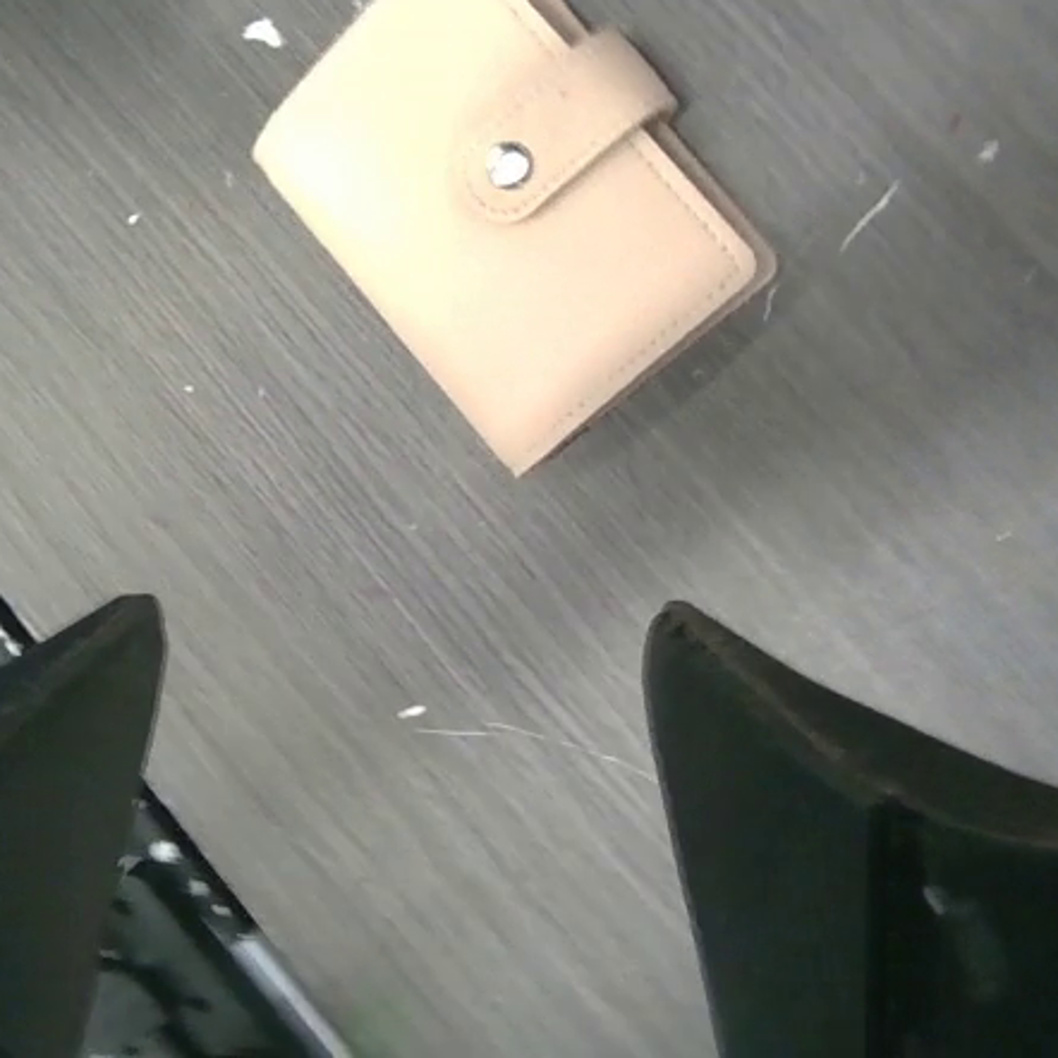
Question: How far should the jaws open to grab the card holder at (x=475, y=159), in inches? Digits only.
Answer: 4.1

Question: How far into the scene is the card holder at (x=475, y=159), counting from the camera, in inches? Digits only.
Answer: 9.0

